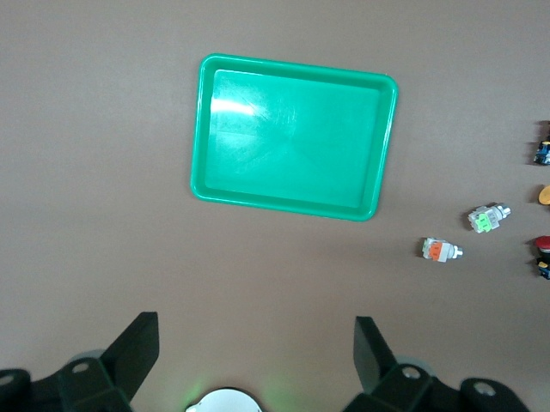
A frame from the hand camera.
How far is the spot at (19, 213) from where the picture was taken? approximately 64 cm
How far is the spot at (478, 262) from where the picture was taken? approximately 63 cm
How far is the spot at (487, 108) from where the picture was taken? approximately 58 cm
